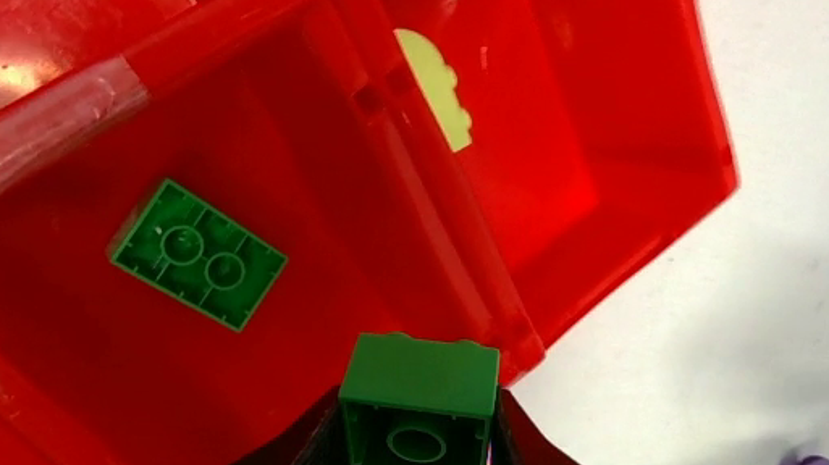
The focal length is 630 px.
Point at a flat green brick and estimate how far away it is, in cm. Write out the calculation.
Location: (197, 252)
Opposite edges: (138, 218), (260, 300)
Size in the image = sqrt((260 - 138)^2 + (300 - 218)^2) = 147 px
Real size: about 4.9 cm
Depth = focal length * real size / size in the image = 630 * 4.9 / 147 = 21.0 cm
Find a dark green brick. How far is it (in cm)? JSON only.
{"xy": [419, 415], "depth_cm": 12.8}
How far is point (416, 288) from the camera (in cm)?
21.8
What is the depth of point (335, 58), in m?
0.15
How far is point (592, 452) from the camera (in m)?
0.37
